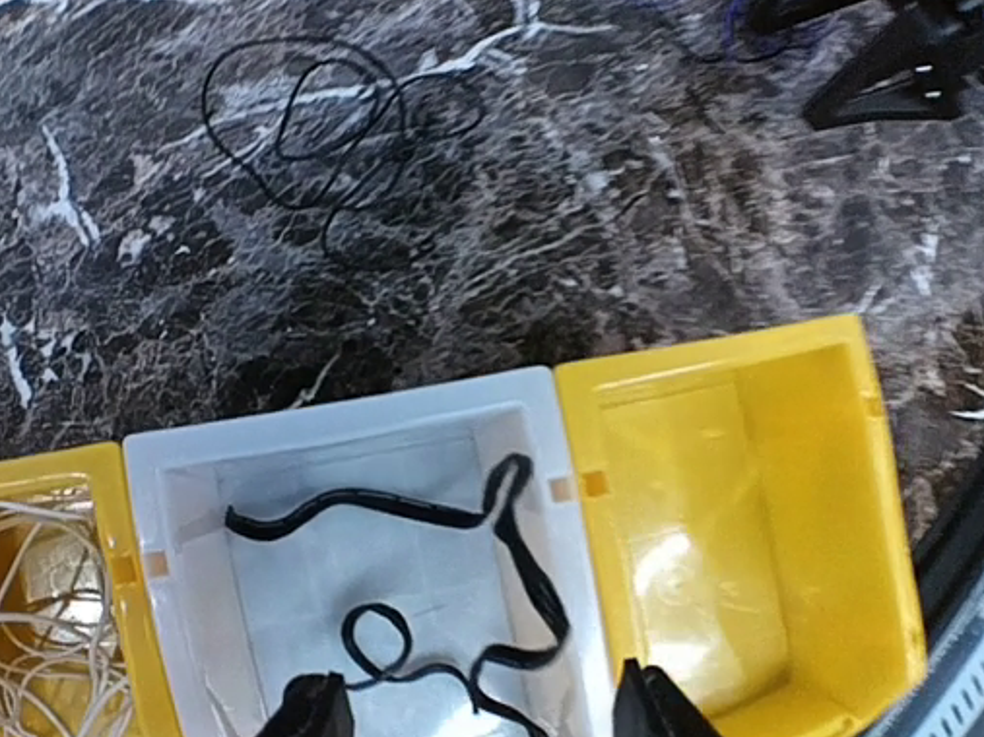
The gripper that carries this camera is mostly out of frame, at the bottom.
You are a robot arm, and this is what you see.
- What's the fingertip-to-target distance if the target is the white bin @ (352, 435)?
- 9.2 cm
